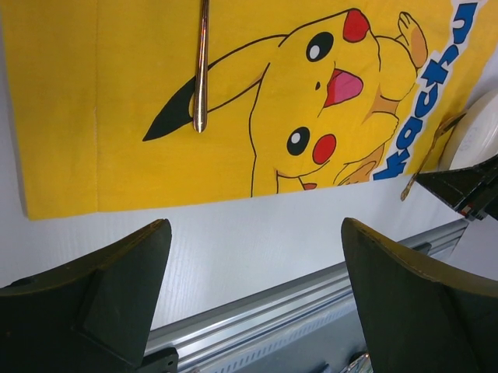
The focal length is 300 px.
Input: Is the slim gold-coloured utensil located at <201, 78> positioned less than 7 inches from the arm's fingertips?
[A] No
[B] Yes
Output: [B]
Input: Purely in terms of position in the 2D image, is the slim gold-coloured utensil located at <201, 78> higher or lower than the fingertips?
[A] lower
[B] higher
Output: [B]
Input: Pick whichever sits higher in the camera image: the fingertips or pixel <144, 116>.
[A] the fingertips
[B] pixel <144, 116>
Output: [B]
